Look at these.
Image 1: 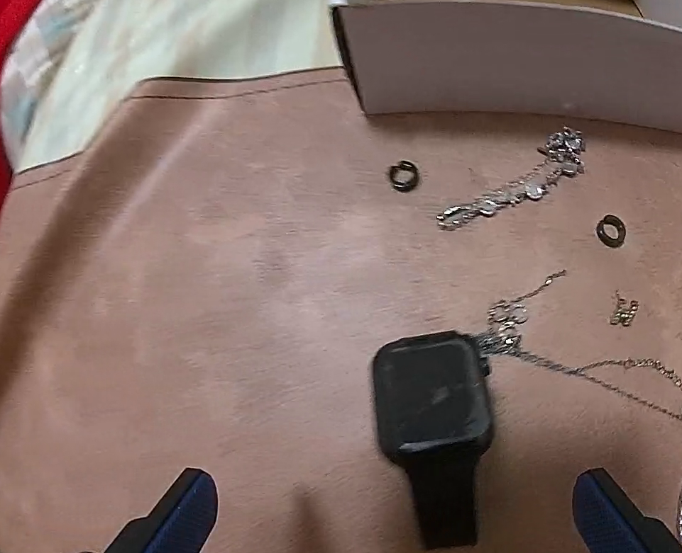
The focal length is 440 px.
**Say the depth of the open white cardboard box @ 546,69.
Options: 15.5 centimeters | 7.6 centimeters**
15.5 centimeters

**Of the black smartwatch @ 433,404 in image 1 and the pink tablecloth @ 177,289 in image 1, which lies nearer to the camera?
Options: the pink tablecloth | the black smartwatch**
the black smartwatch

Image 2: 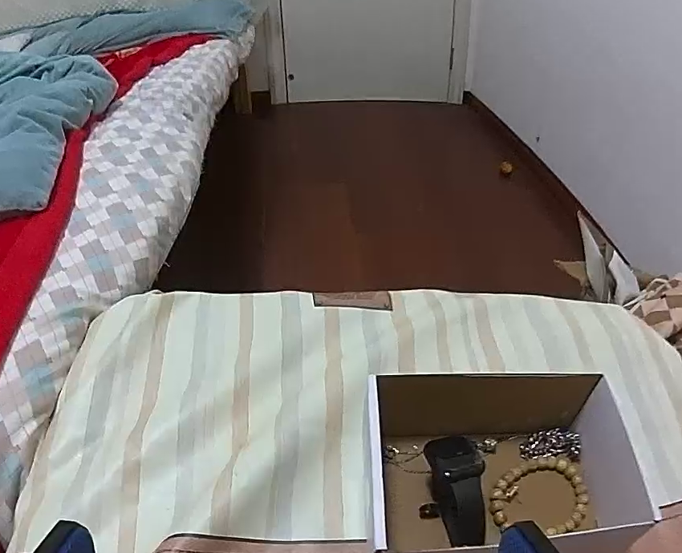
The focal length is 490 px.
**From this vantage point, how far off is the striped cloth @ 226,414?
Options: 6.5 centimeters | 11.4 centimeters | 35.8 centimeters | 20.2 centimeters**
35.8 centimeters

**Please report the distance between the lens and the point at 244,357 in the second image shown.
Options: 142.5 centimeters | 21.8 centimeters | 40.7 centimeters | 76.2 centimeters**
40.7 centimeters

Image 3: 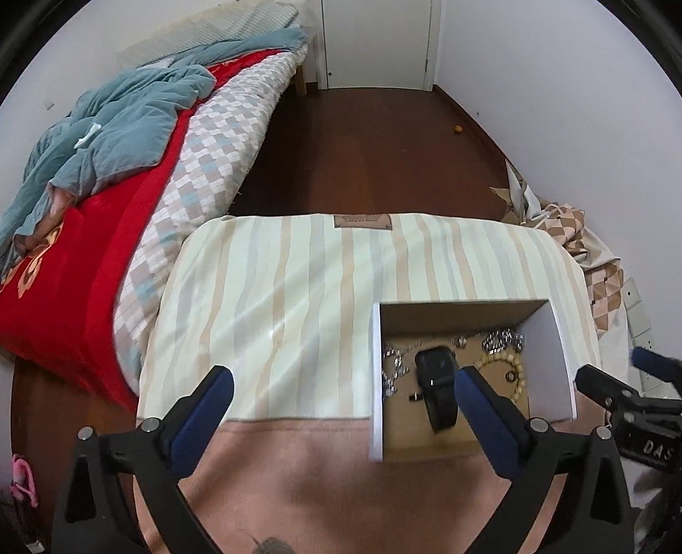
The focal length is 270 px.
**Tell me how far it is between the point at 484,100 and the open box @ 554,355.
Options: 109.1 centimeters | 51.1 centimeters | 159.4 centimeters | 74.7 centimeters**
159.4 centimeters

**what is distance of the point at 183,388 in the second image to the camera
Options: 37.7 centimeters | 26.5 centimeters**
37.7 centimeters

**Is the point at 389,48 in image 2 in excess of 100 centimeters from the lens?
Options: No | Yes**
Yes

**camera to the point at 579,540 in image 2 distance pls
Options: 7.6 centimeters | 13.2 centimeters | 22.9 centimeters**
22.9 centimeters

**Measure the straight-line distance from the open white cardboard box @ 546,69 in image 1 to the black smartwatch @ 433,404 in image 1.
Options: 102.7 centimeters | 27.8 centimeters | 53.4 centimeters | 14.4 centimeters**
14.4 centimeters

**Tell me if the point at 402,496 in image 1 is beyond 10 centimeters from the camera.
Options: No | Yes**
Yes

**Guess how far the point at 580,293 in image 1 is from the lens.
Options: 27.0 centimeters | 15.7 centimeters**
15.7 centimeters

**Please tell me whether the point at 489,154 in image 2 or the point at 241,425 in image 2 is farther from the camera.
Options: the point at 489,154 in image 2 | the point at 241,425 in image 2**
the point at 489,154 in image 2

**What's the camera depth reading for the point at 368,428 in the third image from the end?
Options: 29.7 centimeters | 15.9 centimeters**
15.9 centimeters

